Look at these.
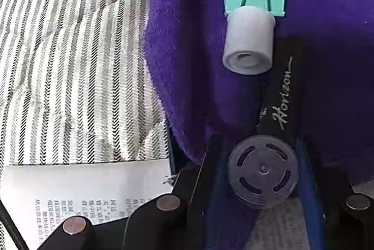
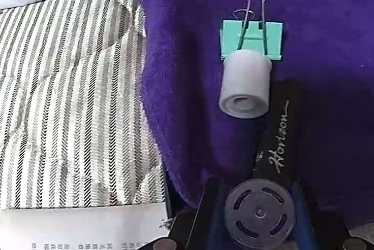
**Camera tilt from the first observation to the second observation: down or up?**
up

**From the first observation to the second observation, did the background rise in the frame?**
no

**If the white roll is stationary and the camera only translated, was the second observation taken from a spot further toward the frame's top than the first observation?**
yes

